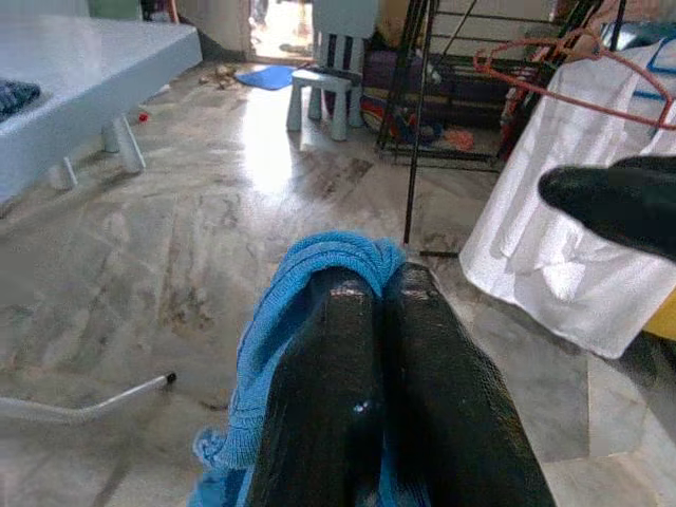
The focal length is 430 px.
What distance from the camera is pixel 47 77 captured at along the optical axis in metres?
0.402

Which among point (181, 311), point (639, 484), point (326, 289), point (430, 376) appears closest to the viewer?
point (430, 376)

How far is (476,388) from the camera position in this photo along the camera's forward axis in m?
0.060

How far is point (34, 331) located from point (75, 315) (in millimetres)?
90

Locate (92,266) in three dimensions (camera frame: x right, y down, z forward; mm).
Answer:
(-715, 39, 1230)

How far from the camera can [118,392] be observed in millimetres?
933

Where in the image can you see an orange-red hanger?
(549, 79)

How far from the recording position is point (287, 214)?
154.9 cm

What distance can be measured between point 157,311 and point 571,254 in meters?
1.012

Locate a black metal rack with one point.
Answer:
(423, 95)

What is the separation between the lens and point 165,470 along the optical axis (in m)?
0.828

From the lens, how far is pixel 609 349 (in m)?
0.990

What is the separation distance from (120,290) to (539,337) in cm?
115.8

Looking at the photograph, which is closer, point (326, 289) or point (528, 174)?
point (326, 289)

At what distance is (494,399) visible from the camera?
60mm

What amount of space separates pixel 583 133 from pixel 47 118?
90.7 centimetres

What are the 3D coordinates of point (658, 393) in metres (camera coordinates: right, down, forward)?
(0.796, 0.353, 1.080)

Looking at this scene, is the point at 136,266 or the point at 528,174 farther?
the point at 136,266

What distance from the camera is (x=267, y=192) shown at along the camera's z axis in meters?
1.657
